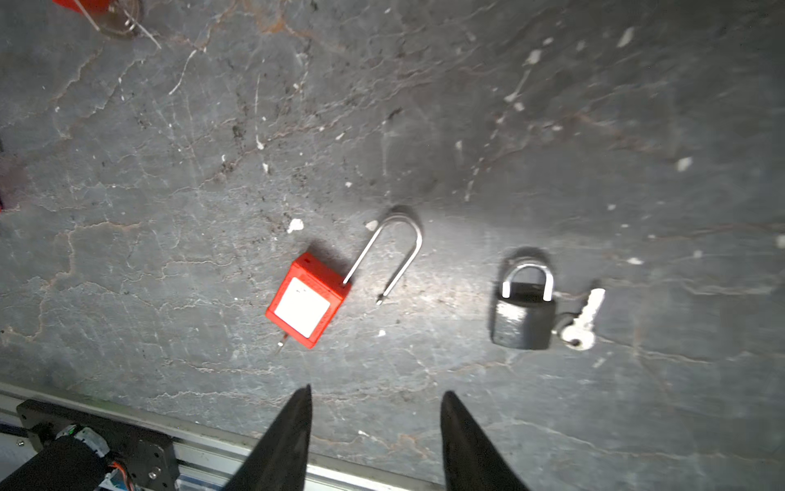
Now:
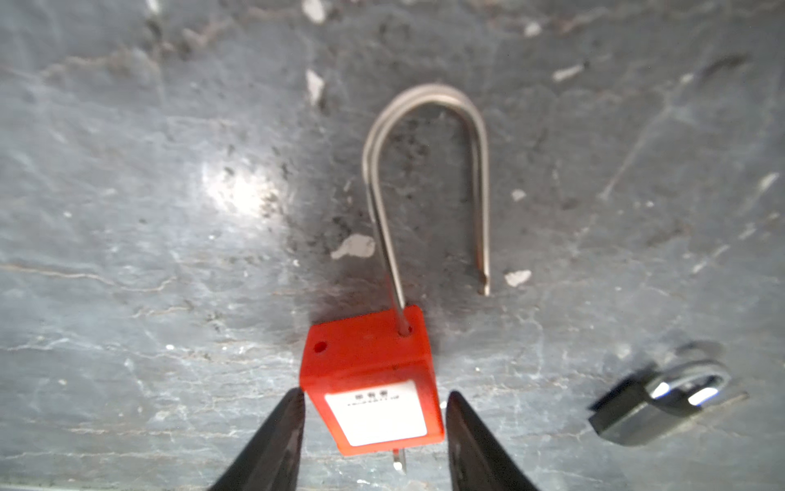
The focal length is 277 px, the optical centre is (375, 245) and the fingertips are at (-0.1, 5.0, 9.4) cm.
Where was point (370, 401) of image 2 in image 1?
[306, 296]
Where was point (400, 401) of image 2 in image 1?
[316, 308]
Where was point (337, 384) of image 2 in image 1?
[304, 276]
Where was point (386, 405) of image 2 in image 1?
[308, 305]
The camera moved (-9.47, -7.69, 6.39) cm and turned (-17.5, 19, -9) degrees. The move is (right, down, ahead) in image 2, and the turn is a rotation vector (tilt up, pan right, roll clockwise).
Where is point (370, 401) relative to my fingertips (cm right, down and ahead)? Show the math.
Same point in image 1: (306, 296)
Lens distortion: small
With the camera's turn undone = (306, 296) rotated by (17.5, -19, 9) degrees = (194, 190)
Shift in y = 190 - 401 = -211 px
Pixels from centre = 190 - 245 = -55 px
Depth = (focal length · move down - pixels from centre · move ahead) / shift = (277 · (-7.69) - (-55) · 6.39) / (-211) = (-2130.13 - (-351.45)) / (-211) = -1778.68 / (-211) = 8.4 cm
Right of the camera ≈ -0.1 cm
Down from the camera ≈ 4.4 cm
From the fingertips = (right, down, depth) - fingertips = (-0.1, 4.4, 8.4) - (-0.1, 5.0, 9.4) = (0.0, -0.6, -1.0) cm
Between the fingers? yes
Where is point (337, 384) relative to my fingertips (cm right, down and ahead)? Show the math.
Same point in image 1: (304, 276)
Lens distortion: small
With the camera's turn undone = (304, 276) rotated by (17.5, -19, 9) degrees = (192, 166)
Shift in y = 166 - 384 = -218 px
Pixels from centre = 166 - 245 = -79 px
Depth = (focal length · move down - pixels from centre · move ahead) / shift = (277 · (-7.69) - (-79) · 6.39) / (-218) = (-2130.13 - (-504.81)) / (-218) = -1625.32 / (-218) = 7.5 cm
Right of the camera ≈ -1.0 cm
Down from the camera ≈ 3.5 cm
From the fingertips = (right, down, depth) - fingertips = (-1.0, 3.5, 7.5) - (-0.1, 5.0, 9.4) = (-0.9, -1.5, -1.9) cm
Between the fingers? no
